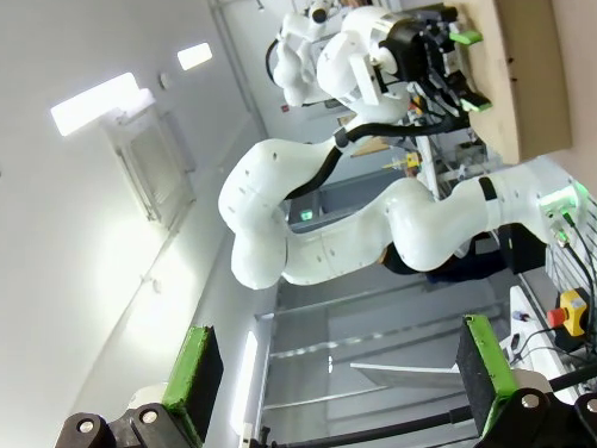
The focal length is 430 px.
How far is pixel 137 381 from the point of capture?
222.7 cm

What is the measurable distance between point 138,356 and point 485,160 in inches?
91.23

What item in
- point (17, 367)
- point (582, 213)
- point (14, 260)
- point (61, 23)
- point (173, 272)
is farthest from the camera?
point (173, 272)

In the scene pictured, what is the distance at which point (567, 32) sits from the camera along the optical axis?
0.39 m

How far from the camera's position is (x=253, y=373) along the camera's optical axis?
3606 mm

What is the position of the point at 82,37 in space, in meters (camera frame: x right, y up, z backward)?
(-1.425, 1.219, -2.432)

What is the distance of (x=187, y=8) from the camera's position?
4.33 m

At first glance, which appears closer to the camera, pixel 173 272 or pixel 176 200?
pixel 173 272

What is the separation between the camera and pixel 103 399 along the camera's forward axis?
1.92 metres

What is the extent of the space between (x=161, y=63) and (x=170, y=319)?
7.175 feet

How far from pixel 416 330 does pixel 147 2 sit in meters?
3.91

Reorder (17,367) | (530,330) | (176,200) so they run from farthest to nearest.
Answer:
(176,200) > (17,367) > (530,330)

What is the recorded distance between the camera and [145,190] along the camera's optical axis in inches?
111.02

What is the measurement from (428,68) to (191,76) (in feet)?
12.82

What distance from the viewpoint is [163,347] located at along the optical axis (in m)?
2.57

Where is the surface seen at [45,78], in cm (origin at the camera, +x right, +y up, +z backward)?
(-140.9, 80.6, -203.9)

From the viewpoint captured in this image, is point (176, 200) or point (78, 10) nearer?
point (78, 10)

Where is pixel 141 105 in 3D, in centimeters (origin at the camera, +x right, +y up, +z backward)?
(-116.5, 87.2, -299.2)

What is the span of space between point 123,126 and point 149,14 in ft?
4.59

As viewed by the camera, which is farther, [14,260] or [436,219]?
[14,260]

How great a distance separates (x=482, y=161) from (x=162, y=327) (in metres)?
2.21

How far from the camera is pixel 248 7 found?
545.0cm

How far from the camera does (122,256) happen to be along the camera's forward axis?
2.42m
